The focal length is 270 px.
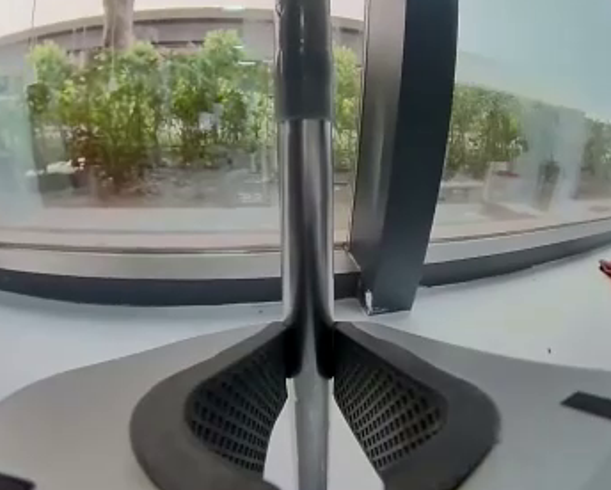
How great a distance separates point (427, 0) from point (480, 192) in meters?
0.404

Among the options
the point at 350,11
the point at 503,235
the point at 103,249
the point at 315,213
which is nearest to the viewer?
the point at 315,213

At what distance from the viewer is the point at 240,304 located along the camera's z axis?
0.393 metres

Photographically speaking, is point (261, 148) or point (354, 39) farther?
point (261, 148)

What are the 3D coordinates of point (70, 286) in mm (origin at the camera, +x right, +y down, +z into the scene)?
(-361, 79, 342)

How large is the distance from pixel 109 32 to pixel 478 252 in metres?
0.734

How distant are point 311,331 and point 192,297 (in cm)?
31.9

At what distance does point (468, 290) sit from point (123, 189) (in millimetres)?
616

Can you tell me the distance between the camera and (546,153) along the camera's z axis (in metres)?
0.476

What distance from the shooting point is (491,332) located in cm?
34.8

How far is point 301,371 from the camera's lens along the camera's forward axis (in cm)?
11.2

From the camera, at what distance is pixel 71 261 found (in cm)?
36.0

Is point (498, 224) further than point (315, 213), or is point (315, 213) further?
point (498, 224)

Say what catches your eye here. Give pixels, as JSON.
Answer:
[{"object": "window", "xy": [150, 112]}, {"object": "white ledge", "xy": [6, 343]}]

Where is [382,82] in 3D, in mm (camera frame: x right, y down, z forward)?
(96, -197, 280)

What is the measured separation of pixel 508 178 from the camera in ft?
1.606

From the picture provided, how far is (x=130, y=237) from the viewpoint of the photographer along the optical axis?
0.413 m

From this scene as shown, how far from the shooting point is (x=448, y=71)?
251 mm
